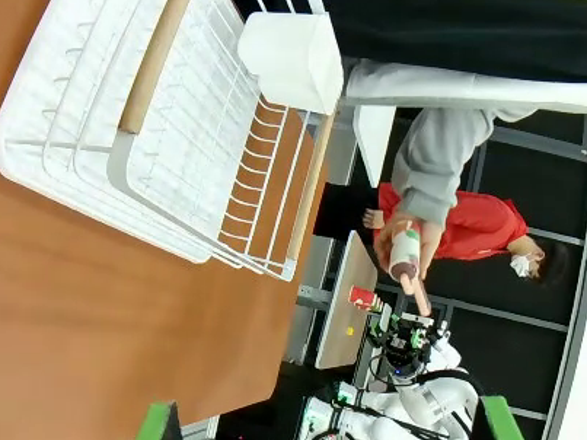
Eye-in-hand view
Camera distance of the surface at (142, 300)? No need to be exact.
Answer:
2 feet.
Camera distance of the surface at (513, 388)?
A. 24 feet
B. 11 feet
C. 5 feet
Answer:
B
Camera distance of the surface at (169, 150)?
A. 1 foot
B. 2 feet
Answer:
B
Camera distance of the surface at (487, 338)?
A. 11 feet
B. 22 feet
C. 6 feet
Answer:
A
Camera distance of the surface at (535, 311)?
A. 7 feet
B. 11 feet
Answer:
B
